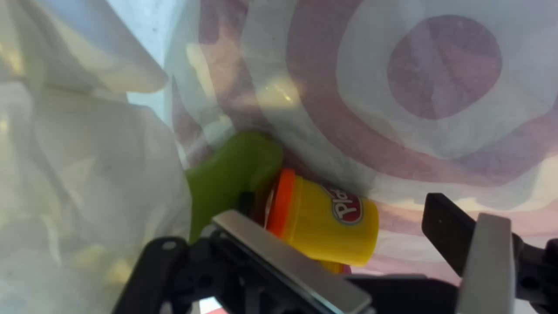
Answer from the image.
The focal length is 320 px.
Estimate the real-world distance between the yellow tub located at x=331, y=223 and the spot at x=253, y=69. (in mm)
They're about 87 mm apart.
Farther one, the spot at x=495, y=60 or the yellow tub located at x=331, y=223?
The yellow tub located at x=331, y=223 sits farther back.
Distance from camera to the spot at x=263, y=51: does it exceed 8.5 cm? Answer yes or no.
Yes
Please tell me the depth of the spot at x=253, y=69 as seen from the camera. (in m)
Depth: 0.16 m.
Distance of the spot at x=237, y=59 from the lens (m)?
Its depth is about 0.16 m.
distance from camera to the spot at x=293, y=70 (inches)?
Around 6 in.
